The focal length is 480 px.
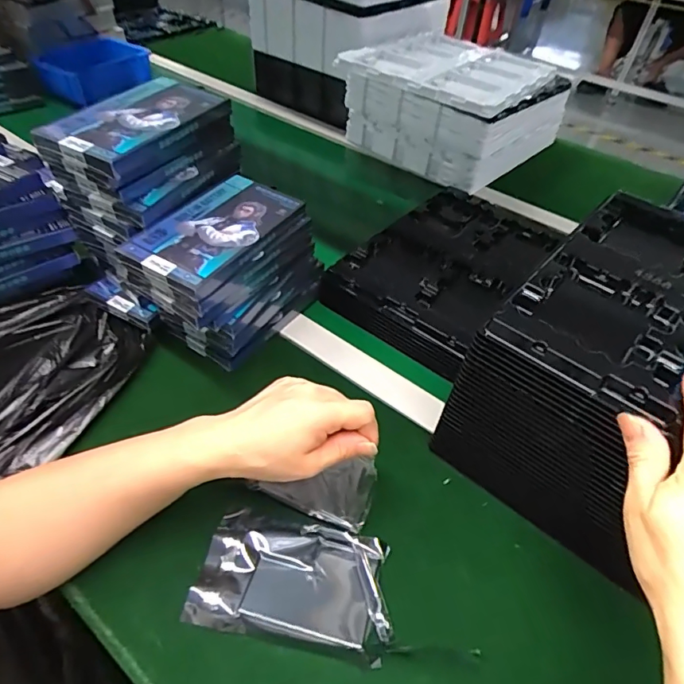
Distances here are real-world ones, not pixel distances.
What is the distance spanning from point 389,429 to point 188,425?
19.4cm

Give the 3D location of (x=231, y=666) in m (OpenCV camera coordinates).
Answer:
(-0.076, 0.223, 0.330)

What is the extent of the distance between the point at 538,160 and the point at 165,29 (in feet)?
3.790

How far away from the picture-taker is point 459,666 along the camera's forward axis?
0.332m

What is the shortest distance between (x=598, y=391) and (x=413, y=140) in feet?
2.063

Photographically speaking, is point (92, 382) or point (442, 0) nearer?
point (92, 382)

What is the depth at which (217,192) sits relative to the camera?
1.629ft

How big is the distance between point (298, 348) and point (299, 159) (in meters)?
0.599

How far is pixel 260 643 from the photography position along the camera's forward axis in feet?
1.116

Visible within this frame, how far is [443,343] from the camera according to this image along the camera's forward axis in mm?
509

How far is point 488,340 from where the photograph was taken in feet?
1.152

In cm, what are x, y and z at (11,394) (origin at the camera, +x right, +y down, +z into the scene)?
(-32.0, 5.1, 46.5)

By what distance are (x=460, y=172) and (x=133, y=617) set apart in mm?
747

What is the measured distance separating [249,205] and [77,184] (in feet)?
0.527

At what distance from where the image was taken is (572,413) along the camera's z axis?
34.0 centimetres

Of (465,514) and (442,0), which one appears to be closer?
(465,514)

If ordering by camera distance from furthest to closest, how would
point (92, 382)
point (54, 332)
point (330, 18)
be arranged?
point (330, 18), point (54, 332), point (92, 382)

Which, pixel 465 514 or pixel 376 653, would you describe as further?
pixel 465 514

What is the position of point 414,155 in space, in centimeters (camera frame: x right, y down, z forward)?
(12.7, -32.7, 84.2)

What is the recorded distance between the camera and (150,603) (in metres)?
0.355

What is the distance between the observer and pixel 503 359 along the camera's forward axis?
353 millimetres

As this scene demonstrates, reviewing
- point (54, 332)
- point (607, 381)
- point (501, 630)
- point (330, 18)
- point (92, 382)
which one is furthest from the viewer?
point (330, 18)

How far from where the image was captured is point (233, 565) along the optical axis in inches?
14.49
